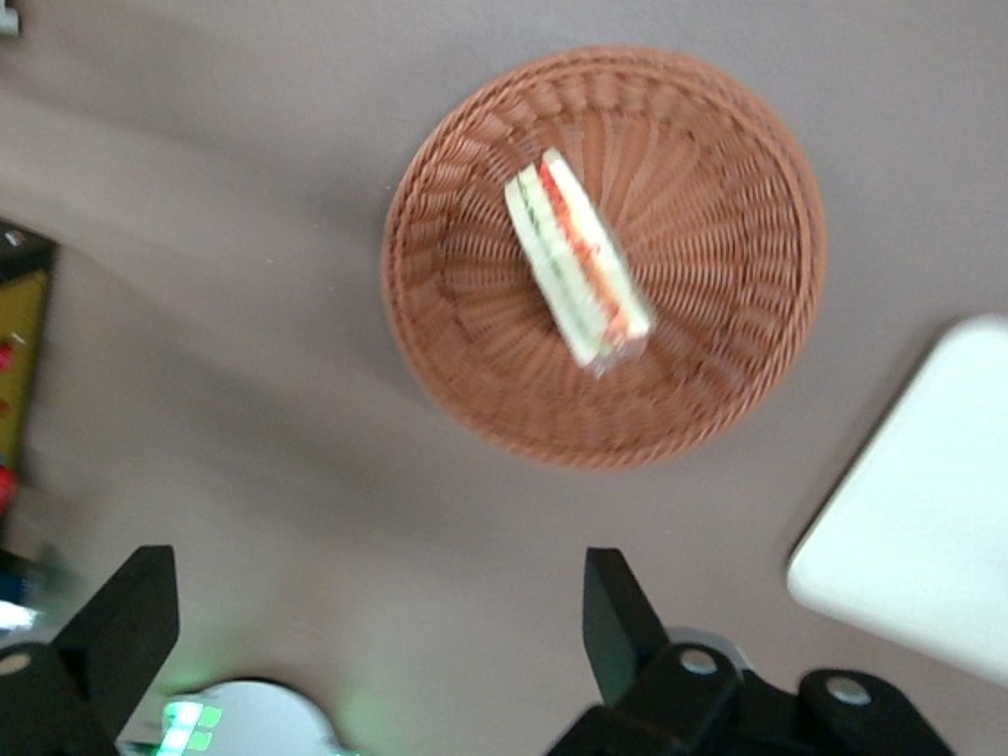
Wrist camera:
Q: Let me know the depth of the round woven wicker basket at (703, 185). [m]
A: I'd estimate 0.483 m.
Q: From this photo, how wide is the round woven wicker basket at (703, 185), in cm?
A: Best guess: 29.0 cm.
